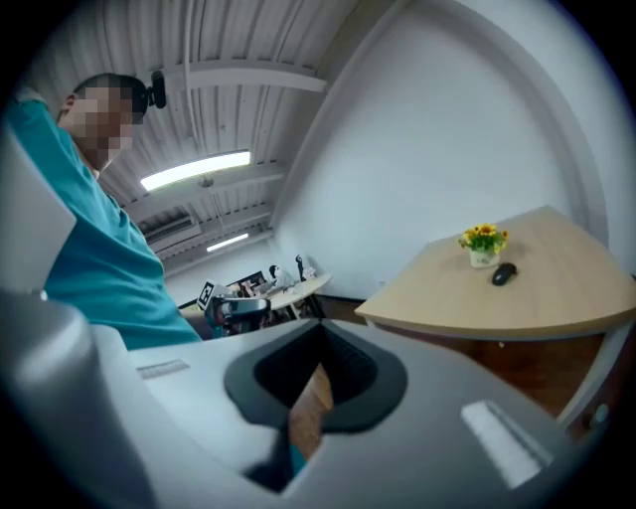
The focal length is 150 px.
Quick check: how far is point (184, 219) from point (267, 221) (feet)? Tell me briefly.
distance from point (184, 219) to point (267, 221) is roughly 8.2 feet
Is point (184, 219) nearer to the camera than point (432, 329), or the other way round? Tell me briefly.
Of point (184, 219) and point (432, 329), the one nearer the lens is point (432, 329).
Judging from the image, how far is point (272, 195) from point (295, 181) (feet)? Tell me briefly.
The actual distance between point (272, 195) and point (295, 181) is close to 3.9 feet.
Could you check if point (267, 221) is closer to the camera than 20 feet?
Yes.
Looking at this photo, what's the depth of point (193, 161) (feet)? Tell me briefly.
Along the camera's viewing axis, point (193, 161) is 3.5 feet out.
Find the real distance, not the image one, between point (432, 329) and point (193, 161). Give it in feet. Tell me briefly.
The 3D distance between point (432, 329) and point (193, 161) comes to 6.6 feet.
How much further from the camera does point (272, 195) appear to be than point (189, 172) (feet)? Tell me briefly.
Relative to point (189, 172), point (272, 195) is further back by 7.7 feet.
